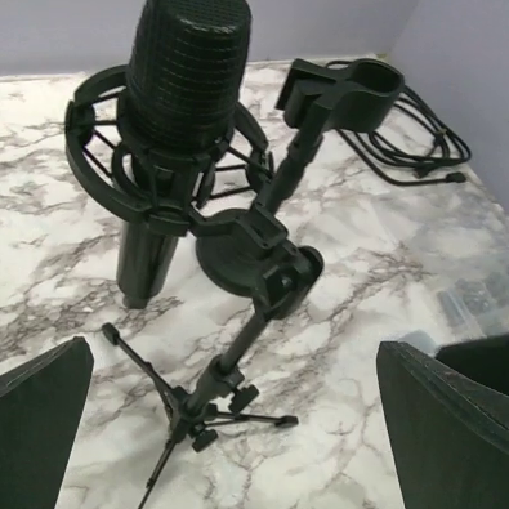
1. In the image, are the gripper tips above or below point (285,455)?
above
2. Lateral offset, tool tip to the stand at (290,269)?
2.0 cm to the right
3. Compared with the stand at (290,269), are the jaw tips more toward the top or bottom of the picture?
bottom
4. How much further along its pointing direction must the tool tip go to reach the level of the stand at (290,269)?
roughly 5.9 cm
